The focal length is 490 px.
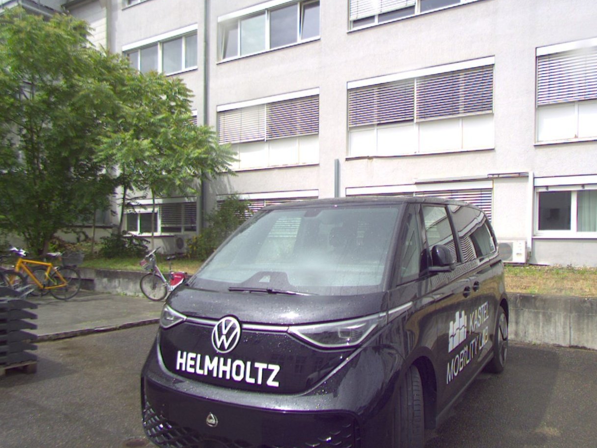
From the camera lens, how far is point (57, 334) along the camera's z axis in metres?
7.38

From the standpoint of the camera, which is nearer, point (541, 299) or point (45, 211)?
point (541, 299)

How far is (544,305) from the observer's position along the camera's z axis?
265 inches

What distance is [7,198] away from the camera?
14.4m

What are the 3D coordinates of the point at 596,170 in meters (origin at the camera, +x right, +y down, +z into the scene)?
(6.88, -1.19, 11.09)

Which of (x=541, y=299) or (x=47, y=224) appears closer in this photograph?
(x=541, y=299)

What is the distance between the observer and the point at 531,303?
6818 millimetres

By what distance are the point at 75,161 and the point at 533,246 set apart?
1235 cm

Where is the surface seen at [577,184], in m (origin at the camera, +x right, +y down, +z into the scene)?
(6.59, -0.90, 11.35)

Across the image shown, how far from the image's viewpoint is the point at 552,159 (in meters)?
11.6

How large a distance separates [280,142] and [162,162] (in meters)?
4.39

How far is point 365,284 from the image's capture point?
2.93m

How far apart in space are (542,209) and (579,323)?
8550mm

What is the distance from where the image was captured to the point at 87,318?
28.0 feet

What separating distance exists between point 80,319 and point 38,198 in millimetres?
6893

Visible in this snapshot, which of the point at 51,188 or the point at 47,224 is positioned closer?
the point at 51,188

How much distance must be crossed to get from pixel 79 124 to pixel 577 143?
12.7 metres

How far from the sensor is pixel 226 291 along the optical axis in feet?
11.0

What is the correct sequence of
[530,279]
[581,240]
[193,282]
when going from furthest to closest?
[581,240] > [530,279] > [193,282]

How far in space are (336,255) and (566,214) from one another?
29.3 feet

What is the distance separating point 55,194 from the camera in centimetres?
1502

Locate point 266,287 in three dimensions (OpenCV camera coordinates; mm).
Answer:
(-209, 406, 3216)

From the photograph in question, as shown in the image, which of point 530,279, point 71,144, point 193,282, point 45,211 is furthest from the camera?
point 45,211
